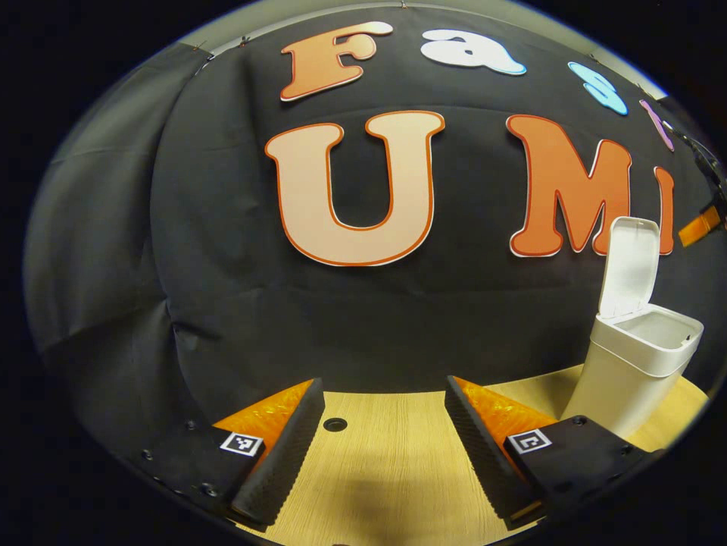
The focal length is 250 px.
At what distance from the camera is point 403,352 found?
18.38 inches

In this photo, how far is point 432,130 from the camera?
34.0cm

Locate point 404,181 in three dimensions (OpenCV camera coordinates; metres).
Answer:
(0.066, -0.175, 0.377)

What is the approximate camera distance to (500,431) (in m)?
0.07

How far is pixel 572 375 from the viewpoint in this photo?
420mm

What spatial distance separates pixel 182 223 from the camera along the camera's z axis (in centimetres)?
36.2

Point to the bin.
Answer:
(619, 380)

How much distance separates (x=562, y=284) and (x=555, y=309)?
6.7 cm

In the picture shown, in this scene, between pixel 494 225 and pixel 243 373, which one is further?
pixel 243 373

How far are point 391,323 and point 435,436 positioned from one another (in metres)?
0.30

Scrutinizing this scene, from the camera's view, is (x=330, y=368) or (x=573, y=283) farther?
(x=330, y=368)

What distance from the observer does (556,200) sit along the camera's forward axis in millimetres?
327

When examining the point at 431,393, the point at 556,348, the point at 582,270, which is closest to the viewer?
the point at 582,270

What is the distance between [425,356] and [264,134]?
630 millimetres

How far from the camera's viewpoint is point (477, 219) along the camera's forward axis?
1.228 feet

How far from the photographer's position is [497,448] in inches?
2.29

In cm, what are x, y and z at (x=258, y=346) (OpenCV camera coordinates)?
(-23.1, 17.8, 46.9)

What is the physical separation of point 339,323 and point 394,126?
43.4cm
